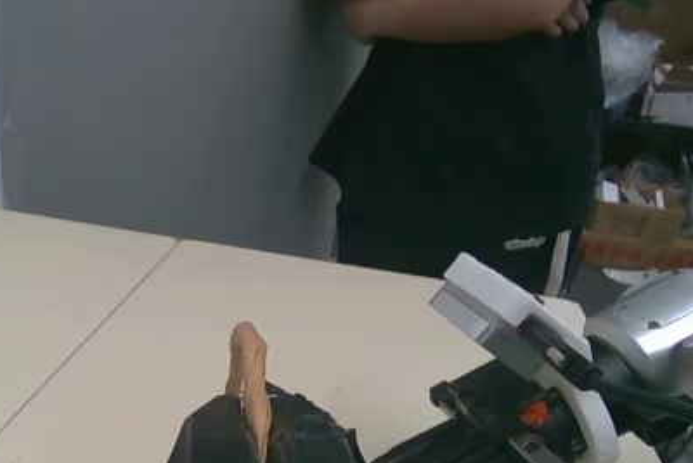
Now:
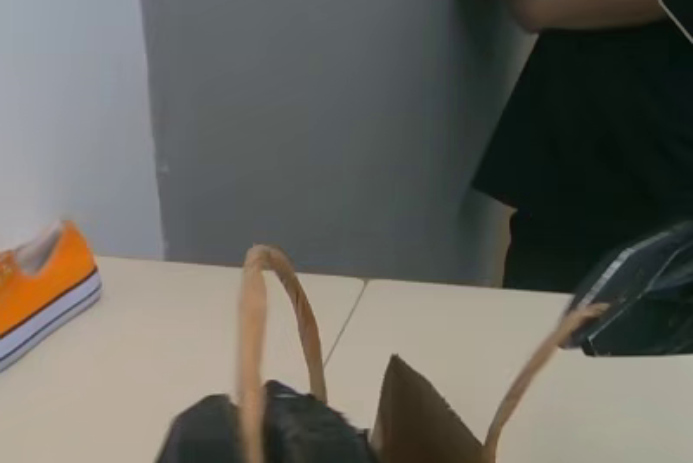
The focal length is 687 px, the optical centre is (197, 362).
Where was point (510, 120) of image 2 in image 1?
[342, 116]
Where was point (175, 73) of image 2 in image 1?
[22, 24]
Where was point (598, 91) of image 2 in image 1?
[417, 98]
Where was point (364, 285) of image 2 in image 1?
[176, 244]
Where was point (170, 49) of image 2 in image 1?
out of view
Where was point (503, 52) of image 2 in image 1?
[340, 52]
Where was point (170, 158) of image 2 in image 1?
[13, 112]
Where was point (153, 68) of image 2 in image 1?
out of view
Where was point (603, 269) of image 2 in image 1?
moved
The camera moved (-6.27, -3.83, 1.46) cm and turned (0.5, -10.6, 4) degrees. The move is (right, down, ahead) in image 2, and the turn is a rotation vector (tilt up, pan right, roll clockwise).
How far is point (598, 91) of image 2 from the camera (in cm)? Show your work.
In image 1: (417, 98)
Lens distortion: too large to triangulate
Estimated depth: about 85.3 cm
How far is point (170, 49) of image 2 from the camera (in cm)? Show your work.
In image 1: out of view, so can't triangulate
Estimated depth: about 90.9 cm
